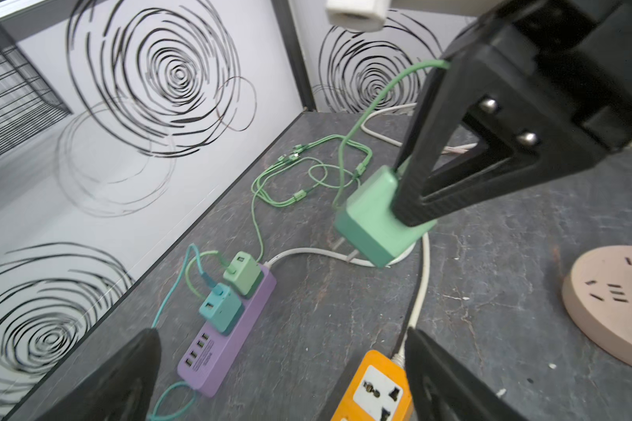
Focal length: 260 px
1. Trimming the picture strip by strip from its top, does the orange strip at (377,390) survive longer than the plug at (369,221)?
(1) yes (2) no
(1) yes
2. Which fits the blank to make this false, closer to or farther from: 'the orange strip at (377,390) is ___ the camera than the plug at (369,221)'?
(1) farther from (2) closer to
(2) closer to
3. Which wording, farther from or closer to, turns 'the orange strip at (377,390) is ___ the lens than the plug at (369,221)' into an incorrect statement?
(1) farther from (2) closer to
(2) closer to
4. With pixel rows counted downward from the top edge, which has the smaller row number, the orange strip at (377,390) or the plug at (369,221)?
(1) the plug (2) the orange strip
(1) the plug
